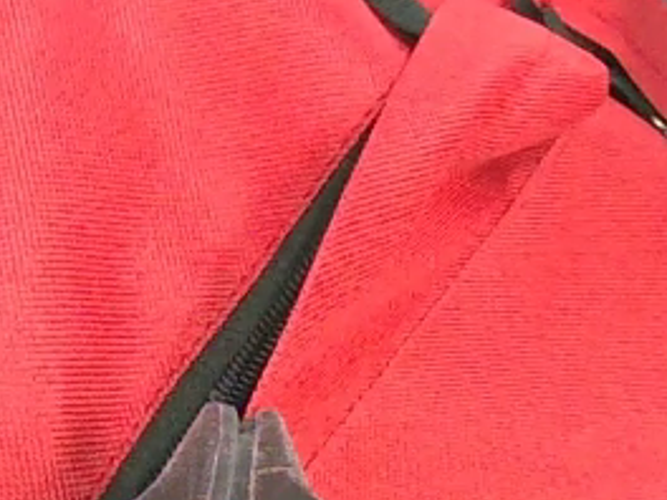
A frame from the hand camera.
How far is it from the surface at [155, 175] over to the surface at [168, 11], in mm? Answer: 34 mm
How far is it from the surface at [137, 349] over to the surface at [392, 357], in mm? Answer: 59 mm
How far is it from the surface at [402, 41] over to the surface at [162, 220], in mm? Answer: 71 mm
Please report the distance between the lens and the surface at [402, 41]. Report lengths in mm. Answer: 218 mm
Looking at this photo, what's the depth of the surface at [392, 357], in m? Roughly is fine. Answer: 0.21 m
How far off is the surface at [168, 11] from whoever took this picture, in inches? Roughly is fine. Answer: 8 in
